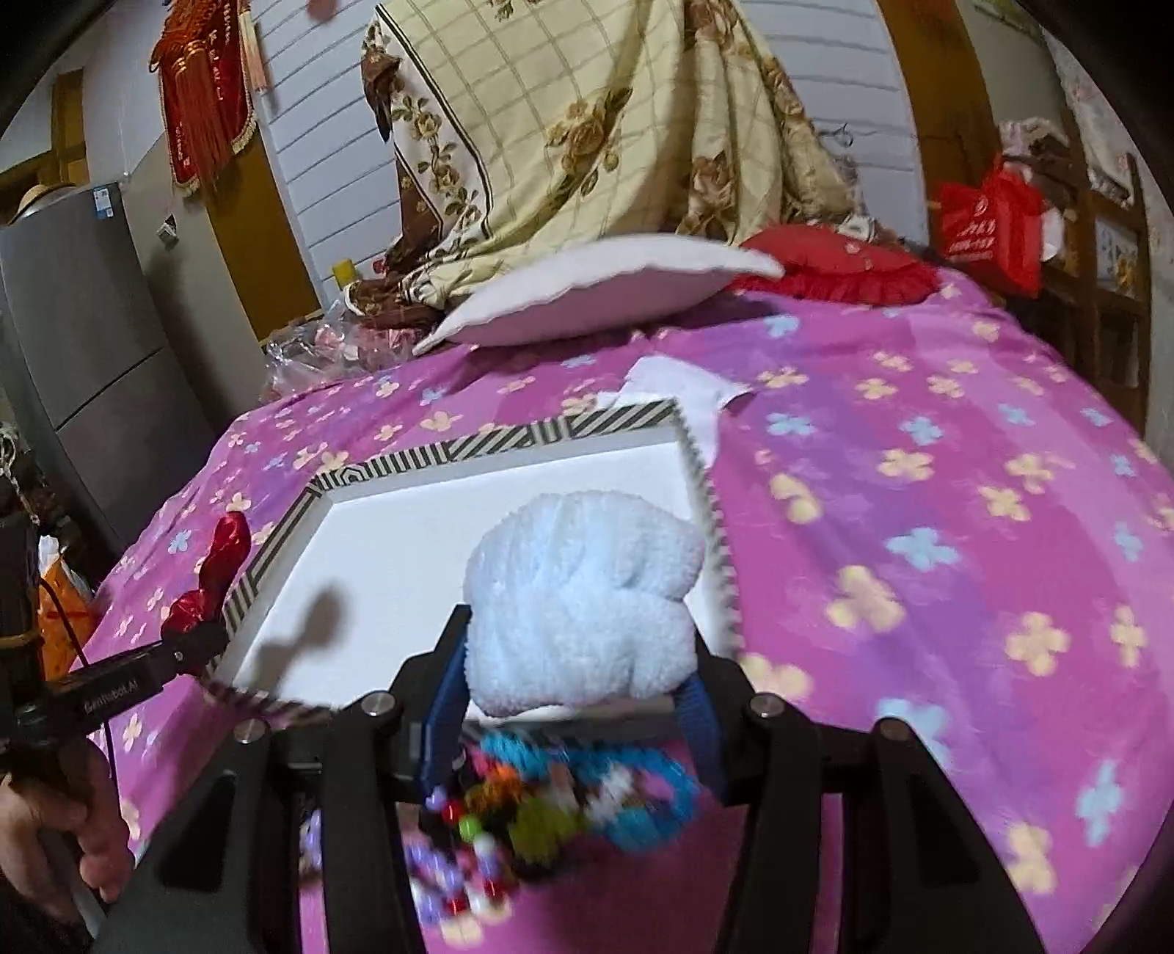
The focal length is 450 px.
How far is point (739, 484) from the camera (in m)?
0.27
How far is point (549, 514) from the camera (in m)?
0.11
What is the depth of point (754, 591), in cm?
21.0
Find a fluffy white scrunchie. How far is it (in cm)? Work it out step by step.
Pixel: (577, 588)
Endpoints: (470, 604), (682, 602)
Size in pixels = sqrt((682 - 470)^2 + (604 - 602)^2) = 212 px
Real size: about 5.0 cm
Distance = focal length * real size / size in pixels = 450 * 5.0 / 212 = 10.6 cm
